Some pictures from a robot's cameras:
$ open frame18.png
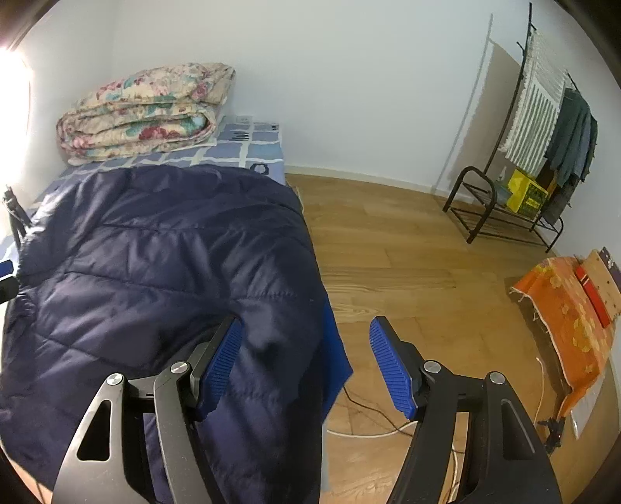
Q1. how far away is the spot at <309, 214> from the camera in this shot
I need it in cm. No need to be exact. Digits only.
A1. 103

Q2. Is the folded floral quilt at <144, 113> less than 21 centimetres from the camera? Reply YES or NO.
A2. NO

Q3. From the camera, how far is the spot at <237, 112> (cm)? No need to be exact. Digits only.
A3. 102

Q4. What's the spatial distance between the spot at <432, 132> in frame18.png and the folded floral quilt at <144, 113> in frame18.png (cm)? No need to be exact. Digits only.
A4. 150

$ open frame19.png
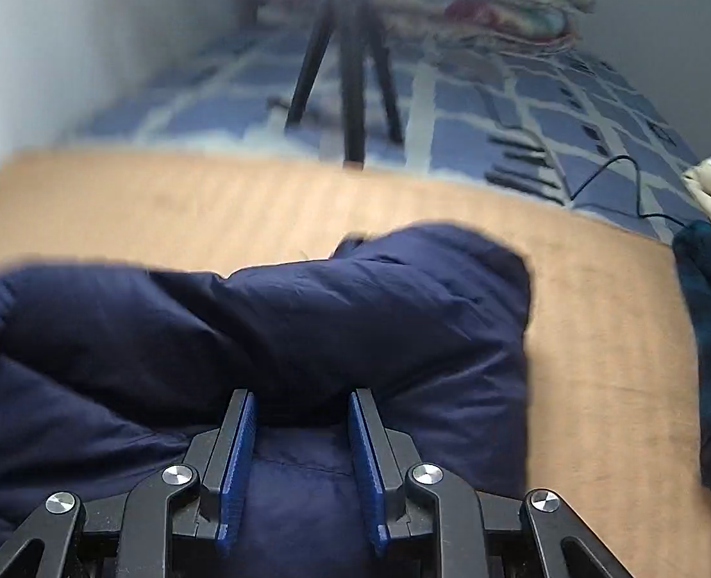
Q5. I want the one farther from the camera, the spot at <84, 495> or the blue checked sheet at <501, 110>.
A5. blue checked sheet at <501, 110>

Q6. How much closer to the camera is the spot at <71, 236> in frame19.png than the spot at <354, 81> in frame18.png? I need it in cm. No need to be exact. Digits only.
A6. 74

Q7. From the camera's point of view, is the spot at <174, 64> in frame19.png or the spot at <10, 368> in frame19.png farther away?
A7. spot at <174, 64> in frame19.png

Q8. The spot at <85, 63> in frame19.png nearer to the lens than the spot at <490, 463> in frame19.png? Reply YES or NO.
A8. NO

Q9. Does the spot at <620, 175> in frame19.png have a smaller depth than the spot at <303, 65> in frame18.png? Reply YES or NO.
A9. YES

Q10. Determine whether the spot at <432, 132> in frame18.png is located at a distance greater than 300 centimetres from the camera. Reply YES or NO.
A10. NO

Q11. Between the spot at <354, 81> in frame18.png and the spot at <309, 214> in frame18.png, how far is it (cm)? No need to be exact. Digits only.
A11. 76

